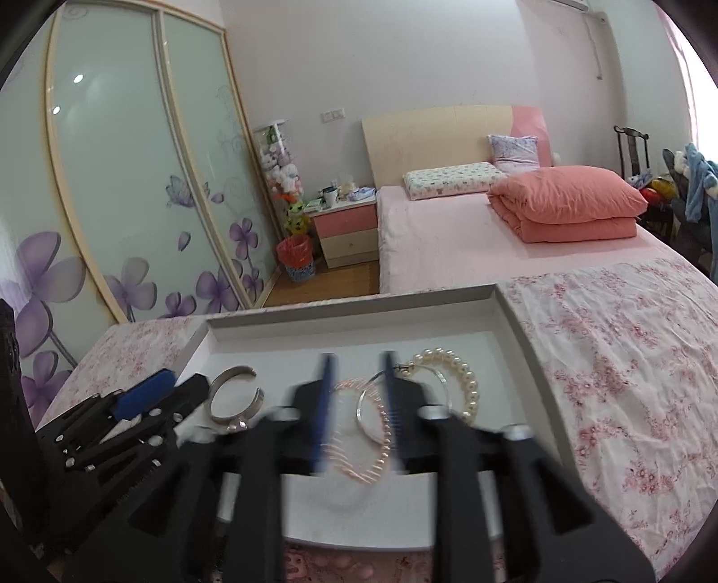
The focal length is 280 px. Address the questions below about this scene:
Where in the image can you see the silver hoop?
[369, 397]

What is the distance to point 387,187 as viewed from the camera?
1948mm

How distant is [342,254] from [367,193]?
1.535 feet

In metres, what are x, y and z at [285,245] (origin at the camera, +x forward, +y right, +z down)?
(1.975, -0.541, -0.338)

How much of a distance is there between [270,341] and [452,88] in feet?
7.115

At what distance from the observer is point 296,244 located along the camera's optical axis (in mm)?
2005

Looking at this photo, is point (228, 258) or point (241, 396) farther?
point (228, 258)

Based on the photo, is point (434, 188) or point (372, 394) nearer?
point (372, 394)

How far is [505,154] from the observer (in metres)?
1.617

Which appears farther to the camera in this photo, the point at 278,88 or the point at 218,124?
the point at 278,88

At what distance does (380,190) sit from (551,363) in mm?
1910

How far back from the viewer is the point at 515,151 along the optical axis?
1581 mm

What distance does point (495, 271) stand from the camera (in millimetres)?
843

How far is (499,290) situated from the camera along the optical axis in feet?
0.754

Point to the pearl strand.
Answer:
(462, 372)

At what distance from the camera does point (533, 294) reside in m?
0.258

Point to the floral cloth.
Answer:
(606, 359)

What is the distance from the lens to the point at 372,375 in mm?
223

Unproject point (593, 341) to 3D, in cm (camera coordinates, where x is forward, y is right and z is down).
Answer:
(18.0, 21.2, 4.6)

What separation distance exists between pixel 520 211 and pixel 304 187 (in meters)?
1.643

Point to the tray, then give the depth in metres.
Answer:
(507, 305), 0.212 metres
